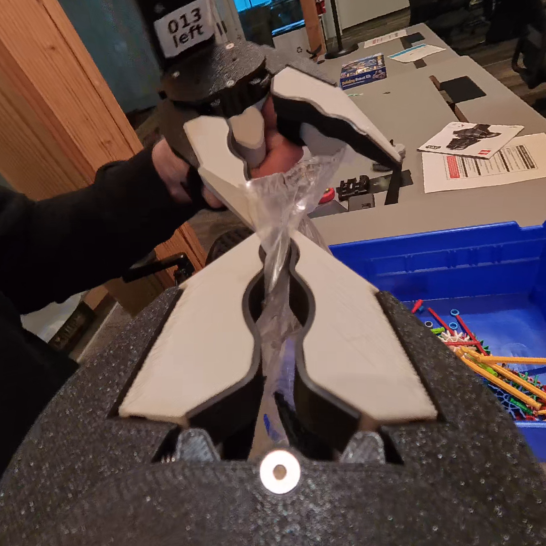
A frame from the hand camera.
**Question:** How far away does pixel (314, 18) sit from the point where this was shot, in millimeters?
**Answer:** Approx. 4092mm.

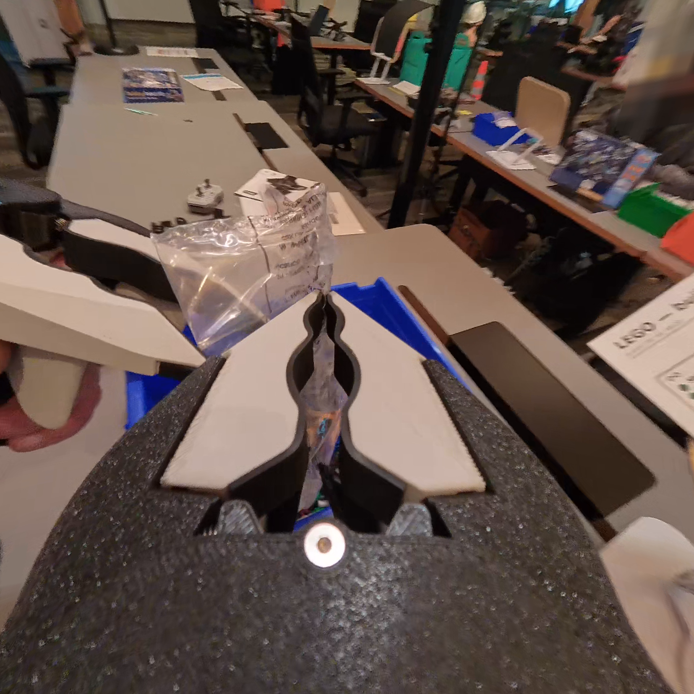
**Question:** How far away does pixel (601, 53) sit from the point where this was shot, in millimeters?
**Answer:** Approx. 3215mm.

